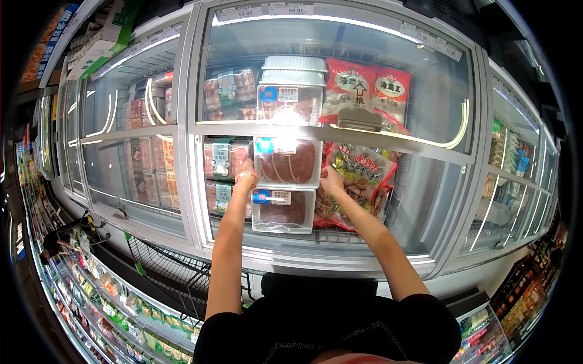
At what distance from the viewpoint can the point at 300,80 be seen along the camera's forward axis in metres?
0.54

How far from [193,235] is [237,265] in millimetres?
183

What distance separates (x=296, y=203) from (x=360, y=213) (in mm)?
267

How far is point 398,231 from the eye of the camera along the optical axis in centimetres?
60.9

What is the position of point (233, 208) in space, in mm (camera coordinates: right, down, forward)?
(-130, 64, 430)

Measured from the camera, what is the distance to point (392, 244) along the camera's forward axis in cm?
33.8

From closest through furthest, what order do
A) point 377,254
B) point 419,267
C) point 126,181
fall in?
point 377,254 → point 419,267 → point 126,181

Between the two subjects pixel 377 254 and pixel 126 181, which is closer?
pixel 377 254

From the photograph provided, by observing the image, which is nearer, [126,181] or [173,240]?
[173,240]

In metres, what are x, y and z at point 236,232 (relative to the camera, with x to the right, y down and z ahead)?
(-0.111, 0.109, 0.384)

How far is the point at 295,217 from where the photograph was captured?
67.5 cm

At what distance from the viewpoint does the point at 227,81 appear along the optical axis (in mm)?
609

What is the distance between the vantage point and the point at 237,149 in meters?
0.63

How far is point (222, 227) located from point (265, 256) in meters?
0.14

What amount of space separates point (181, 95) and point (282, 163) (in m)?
0.38

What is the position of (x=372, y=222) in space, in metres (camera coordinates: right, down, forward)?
(0.197, 0.095, 0.400)

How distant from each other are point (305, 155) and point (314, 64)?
31.2 centimetres

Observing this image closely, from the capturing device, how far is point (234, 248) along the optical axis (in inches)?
13.93

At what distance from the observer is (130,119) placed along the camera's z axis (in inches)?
24.05

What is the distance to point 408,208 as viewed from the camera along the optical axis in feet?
1.88

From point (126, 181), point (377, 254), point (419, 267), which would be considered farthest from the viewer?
point (126, 181)

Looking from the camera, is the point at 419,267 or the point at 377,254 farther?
the point at 419,267

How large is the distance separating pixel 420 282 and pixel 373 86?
22.96 inches
